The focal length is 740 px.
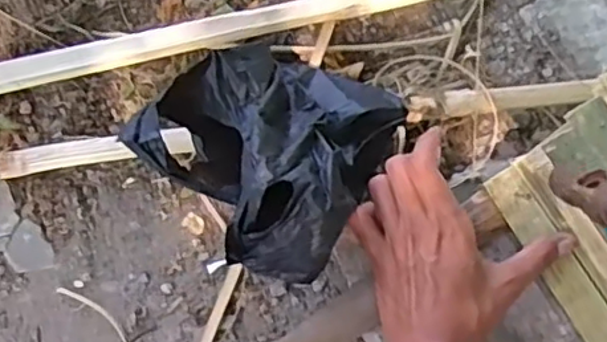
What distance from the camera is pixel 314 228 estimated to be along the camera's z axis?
1.670 ft

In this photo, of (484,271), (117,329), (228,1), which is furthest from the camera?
(228,1)

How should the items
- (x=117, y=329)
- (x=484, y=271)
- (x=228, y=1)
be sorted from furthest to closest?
(x=228, y=1) → (x=117, y=329) → (x=484, y=271)

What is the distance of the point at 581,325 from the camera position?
0.558 meters

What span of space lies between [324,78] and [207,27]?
0.117 m

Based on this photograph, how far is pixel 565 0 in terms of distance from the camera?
2.291 ft

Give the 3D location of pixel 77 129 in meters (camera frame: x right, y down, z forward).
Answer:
(-0.205, -0.038, 0.663)

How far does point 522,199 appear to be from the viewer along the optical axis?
1.869 feet

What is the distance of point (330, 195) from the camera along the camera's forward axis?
0.514m

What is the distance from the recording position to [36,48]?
25.89 inches

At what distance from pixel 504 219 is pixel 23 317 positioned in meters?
0.406

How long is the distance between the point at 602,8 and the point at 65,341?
569mm

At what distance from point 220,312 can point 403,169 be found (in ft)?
0.665

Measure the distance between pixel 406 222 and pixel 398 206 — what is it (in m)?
0.014

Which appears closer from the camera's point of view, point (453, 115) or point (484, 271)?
point (484, 271)

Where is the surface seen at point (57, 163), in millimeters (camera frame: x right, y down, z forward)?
(-217, -6, 642)

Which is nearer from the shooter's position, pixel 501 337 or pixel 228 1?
pixel 501 337

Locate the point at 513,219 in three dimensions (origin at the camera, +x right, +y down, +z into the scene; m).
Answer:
(0.160, 0.037, 0.571)

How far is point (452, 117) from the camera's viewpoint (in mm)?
655

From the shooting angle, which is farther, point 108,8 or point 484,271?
point 108,8

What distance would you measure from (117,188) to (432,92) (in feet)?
0.964

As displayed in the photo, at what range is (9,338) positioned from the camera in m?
0.620

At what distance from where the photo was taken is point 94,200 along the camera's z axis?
65.2cm
